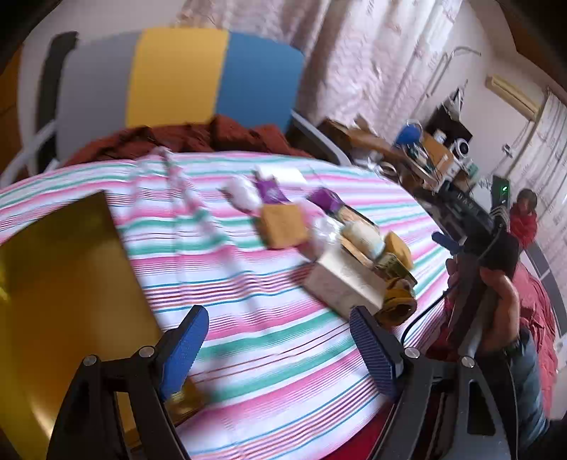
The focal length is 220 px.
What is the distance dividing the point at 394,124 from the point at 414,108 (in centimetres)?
28.9

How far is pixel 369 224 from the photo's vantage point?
411mm

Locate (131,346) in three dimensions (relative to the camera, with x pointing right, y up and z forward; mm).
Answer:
(-144, -97, 162)

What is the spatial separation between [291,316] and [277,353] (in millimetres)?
50

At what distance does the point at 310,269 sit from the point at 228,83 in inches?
33.25

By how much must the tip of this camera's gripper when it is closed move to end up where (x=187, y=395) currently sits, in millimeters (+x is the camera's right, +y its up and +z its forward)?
(-82, -99, 20)

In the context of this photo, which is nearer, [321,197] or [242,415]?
[242,415]

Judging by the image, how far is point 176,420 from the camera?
5.17 inches

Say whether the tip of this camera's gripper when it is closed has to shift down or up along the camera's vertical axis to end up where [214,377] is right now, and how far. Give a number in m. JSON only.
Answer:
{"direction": "down", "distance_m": 0.086}

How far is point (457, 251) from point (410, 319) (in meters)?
0.133

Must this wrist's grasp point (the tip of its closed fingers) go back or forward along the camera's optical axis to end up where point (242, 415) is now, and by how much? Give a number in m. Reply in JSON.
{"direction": "forward", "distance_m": 0.023}

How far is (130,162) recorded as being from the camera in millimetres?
342

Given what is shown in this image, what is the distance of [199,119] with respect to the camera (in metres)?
0.750

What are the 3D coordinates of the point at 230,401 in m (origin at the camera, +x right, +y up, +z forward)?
(-0.044, -0.140, 0.160)

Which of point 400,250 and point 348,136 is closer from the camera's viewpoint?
point 400,250

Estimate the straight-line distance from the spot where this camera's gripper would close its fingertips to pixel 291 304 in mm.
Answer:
133

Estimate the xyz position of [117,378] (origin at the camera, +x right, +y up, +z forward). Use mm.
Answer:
(-59, -48, 53)

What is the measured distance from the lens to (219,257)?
260 millimetres

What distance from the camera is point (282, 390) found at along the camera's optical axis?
0.593 ft

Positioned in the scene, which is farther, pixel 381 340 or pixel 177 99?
pixel 177 99

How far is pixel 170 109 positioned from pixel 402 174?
173.0 cm

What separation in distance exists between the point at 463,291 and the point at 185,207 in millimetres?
370

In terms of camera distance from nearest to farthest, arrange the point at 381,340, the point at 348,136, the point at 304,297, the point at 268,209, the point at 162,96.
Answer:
the point at 381,340 → the point at 304,297 → the point at 268,209 → the point at 162,96 → the point at 348,136

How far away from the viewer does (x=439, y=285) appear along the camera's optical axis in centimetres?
39.2

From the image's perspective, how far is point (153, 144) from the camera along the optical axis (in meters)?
0.514

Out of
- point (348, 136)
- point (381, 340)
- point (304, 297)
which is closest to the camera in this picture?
point (381, 340)

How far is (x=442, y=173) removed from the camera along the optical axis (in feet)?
5.062
